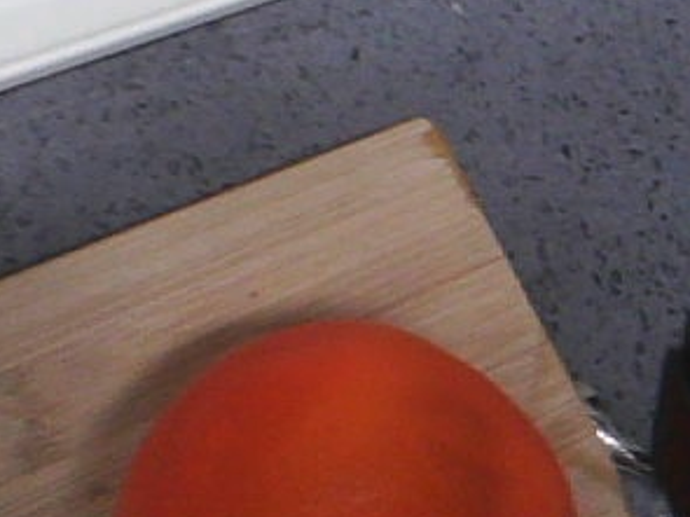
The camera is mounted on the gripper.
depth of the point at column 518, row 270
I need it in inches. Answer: The point at column 518, row 270 sits 10.0 inches from the camera.
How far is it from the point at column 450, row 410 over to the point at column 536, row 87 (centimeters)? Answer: Measured in 3D, the distance from the point at column 450, row 410 to the point at column 536, row 87 is 11.5 centimeters.
